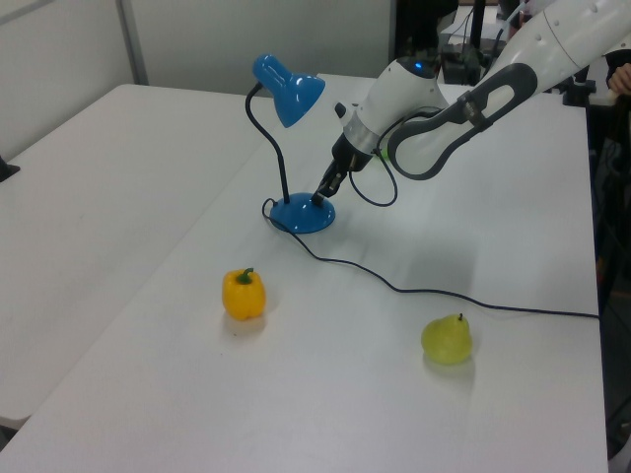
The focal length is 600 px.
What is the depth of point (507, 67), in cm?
90.1
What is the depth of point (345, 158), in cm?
113.3
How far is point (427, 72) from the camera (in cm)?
102.3
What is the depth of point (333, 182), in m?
1.157
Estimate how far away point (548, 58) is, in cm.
89.2
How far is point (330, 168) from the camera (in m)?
1.176
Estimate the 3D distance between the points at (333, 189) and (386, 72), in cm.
24.4
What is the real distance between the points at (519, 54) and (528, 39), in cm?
2.6
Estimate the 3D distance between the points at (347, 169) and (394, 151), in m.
0.168
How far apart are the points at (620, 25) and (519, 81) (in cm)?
15.2
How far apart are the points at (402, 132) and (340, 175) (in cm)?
20.6
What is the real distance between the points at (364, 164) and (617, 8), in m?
0.485
